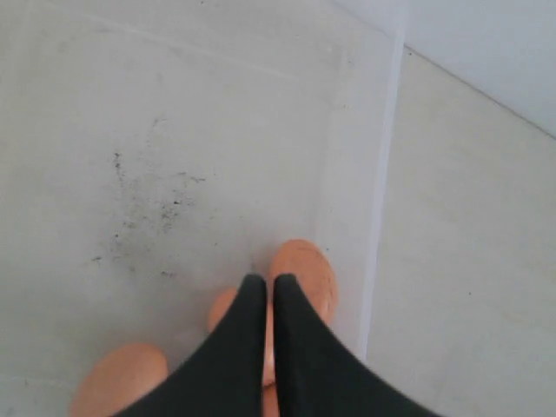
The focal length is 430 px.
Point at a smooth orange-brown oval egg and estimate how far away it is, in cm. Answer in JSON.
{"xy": [300, 258], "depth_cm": 25.8}
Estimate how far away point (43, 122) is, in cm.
27.6
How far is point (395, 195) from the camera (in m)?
0.329
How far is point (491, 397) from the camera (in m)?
0.319
